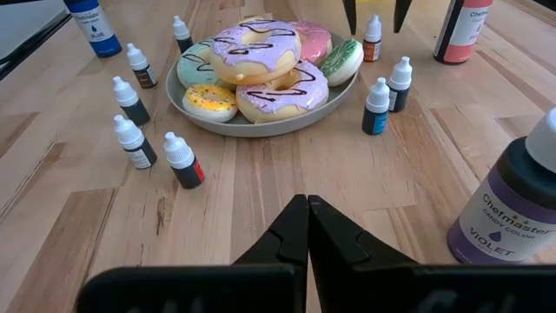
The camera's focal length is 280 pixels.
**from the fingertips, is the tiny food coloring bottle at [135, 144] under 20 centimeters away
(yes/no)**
Yes

